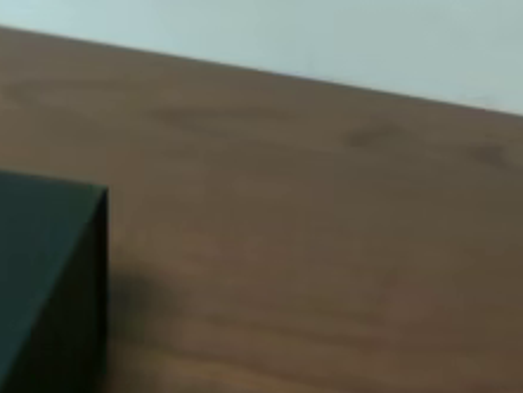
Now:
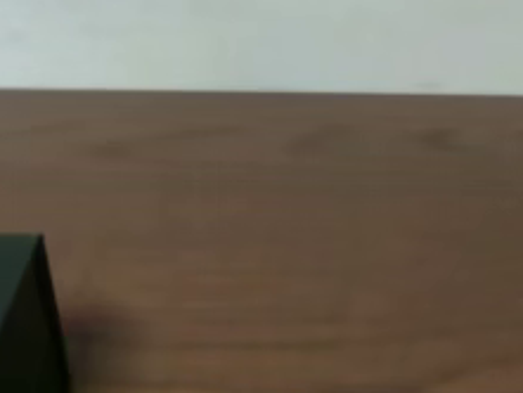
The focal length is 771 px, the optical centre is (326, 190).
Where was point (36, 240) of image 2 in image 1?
[100, 196]
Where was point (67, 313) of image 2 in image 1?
[113, 272]
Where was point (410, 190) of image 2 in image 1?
[458, 202]
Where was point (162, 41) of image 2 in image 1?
[230, 15]
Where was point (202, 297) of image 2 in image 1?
[242, 274]
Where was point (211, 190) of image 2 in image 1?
[261, 170]
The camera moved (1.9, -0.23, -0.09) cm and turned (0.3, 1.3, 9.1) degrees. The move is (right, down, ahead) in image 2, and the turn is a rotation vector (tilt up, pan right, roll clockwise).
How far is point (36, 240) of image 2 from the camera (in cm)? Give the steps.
In image 1: (100, 196)
Lens distortion: small
Without the rotation = (100, 196) rotated by (-0.3, -1.3, -9.1) degrees = (85, 237)
Disparity in x = 85 - 36 = 49 px
Pixels from centre = 85 - 326 = -241 px
Depth = (focal length * move right - pixels from centre * move ahead) / disparity = (771 * 1.9 - (-241) * (-0.09)) / 49 = (1464.9 - 21.69) / 49 = 1443.21 / 49 = 29.5 cm
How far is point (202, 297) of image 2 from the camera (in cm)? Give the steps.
In image 1: (242, 274)
Lens distortion: small
Without the rotation = (242, 274) rotated by (-0.3, -1.3, -9.1) degrees = (239, 292)
Disparity in x = 239 - 202 = 37 px
Pixels from centre = 239 - 326 = -87 px
Depth = (focal length * move right - pixels from centre * move ahead) / disparity = (771 * 1.9 - (-87) * (-0.09)) / 37 = (1464.9 - 7.83) / 37 = 1457.07 / 37 = 39.4 cm
